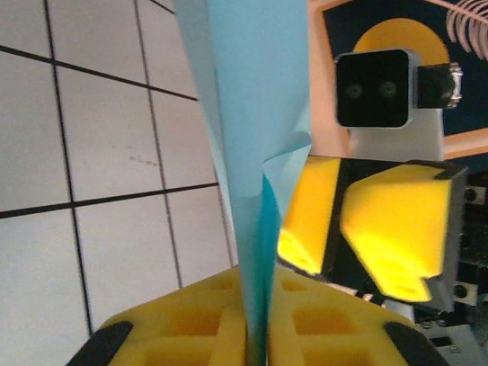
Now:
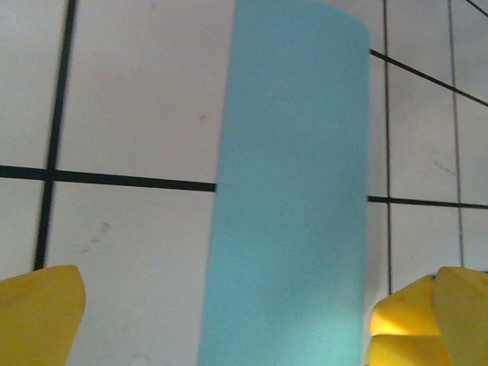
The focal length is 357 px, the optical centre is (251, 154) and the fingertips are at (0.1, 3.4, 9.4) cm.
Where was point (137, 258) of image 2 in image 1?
out of view
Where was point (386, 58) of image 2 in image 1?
[54, 62]
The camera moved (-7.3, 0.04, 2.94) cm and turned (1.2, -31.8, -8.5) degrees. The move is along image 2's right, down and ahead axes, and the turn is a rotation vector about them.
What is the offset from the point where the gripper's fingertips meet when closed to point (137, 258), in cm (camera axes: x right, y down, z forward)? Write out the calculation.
In image 1: out of view, so can't triangulate
Depth ~ 13.8 cm
Right of the camera = (x - centre x) * depth / focal length = (137 - 251) * 13.8 / 357 = -4.4 cm
Down from the camera = (y - centre y) * depth / focal length = (258 - 154) * 13.8 / 357 = 4.0 cm
Offset = (right, down, depth) - fingertips = (-4.4, 4.0, 13.8) - (0.1, 3.4, 9.4) = (-4.5, 0.6, 4.4) cm
Between the fingers? no
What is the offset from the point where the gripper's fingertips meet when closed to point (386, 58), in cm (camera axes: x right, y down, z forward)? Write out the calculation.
In image 1: (54, 62)
Lens distortion: small
Corrected for the turn = (54, 62) rotated by (-1.2, 31.8, 8.5) degrees = (282, 69)
Disparity in x = 282 - 386 = -104 px
Pixels from centre = 282 - 251 = 31 px
Depth = (focal length * move right - pixels from centre * move ahead) / disparity = (357 * (-7.3) - 31 * 2.94) / (-104) = (-2606.1 - 91.14) / (-104) = -2697.24 / (-104) = 25.9 cm
Right of the camera = (x - centre x) * depth / focal length = (386 - 251) * 25.9 / 357 = 9.8 cm
Down from the camera = (y - centre y) * depth / focal length = (58 - 154) * 25.9 / 357 = -7.0 cm
Offset = (right, down, depth) - fingertips = (9.8, -7.0, 25.9) - (0.1, 3.4, 9.4) = (9.7, -10.4, 16.5) cm
Between the fingers? no
